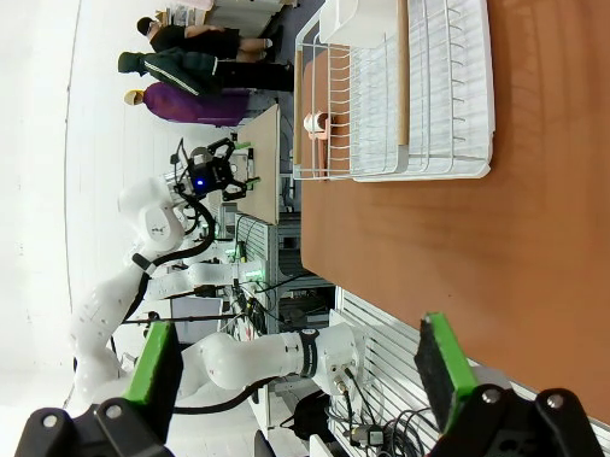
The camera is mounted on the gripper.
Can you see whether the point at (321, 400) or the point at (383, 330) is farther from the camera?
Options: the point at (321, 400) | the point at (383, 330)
the point at (321, 400)
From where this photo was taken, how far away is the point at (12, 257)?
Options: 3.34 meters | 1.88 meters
3.34 meters
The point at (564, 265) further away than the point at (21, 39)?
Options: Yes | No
No
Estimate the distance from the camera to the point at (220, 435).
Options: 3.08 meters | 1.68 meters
3.08 meters
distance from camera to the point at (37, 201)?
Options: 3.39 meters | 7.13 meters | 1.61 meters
3.39 meters
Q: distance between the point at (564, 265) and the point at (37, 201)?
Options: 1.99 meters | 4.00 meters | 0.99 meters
4.00 meters
